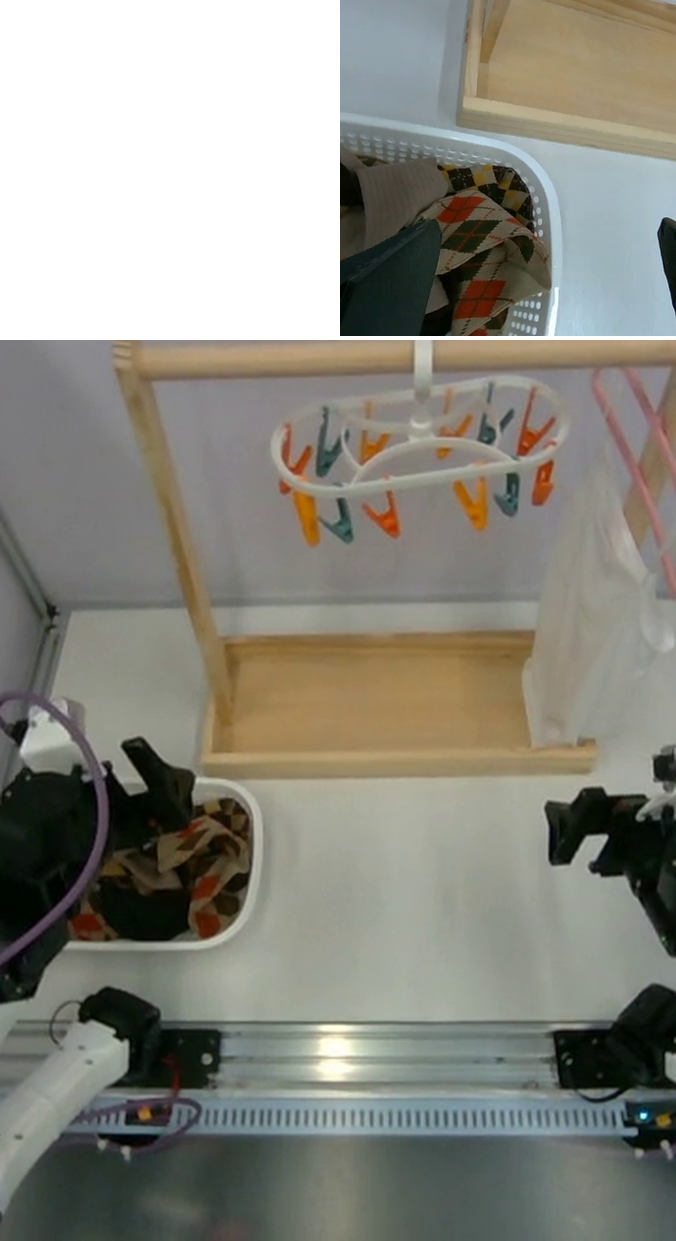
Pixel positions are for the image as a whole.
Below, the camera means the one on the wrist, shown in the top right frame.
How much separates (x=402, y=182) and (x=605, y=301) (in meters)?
0.275

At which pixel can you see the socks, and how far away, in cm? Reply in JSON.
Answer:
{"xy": [483, 238], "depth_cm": 32.2}

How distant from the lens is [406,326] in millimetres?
118

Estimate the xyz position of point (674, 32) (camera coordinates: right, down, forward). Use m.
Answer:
(0.270, -0.221, 0.588)

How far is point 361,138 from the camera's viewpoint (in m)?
0.362

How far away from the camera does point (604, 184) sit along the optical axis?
48.4 cm

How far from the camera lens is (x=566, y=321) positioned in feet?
1.361

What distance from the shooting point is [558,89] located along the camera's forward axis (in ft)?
1.667

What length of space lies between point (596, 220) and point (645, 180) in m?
0.099

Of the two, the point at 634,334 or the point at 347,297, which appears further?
the point at 634,334

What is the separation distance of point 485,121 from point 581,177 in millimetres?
143

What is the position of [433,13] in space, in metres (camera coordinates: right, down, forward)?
(-0.096, -0.202, 0.504)

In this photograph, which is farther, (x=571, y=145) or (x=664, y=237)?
(x=571, y=145)

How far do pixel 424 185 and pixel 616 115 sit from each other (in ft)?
1.002

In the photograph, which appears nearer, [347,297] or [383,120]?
[347,297]

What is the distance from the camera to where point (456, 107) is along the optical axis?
0.468 meters

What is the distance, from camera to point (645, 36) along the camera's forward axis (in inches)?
22.87

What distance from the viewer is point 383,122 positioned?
1.145 ft
